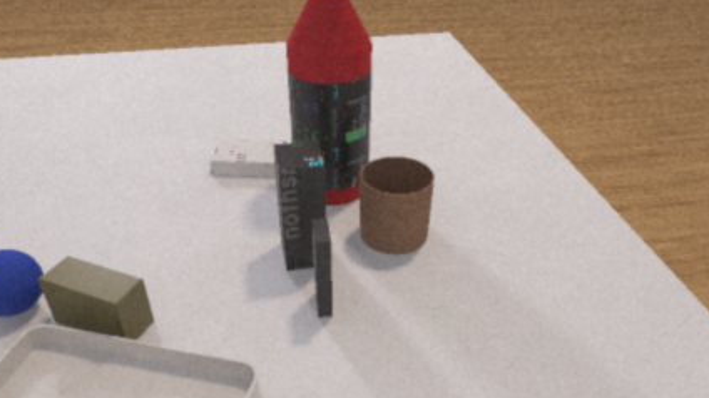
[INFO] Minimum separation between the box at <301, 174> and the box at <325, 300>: 1.0 in
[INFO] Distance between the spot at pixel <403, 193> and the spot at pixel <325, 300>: 5.0 in
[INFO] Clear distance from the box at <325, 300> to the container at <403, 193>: 2.1 in
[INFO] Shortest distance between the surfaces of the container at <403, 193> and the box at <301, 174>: 1.2 in
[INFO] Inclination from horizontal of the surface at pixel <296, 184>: 90 deg
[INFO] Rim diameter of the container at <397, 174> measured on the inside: 2.0 in
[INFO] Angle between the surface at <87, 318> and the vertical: 0 deg
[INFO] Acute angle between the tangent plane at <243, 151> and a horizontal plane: 0 deg
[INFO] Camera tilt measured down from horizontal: 34 deg
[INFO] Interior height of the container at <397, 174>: 1.9 in
